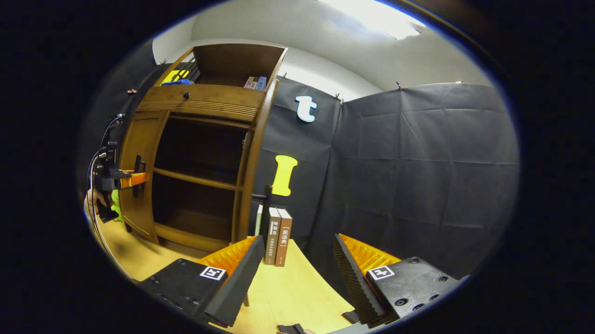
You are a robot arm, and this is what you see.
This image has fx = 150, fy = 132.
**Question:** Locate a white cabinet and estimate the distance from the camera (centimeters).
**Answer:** I don't see a white cabinet.

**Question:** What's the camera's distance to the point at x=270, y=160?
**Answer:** 105cm

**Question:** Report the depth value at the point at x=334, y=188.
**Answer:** 108cm

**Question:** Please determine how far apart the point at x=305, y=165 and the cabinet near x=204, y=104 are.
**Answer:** 87cm

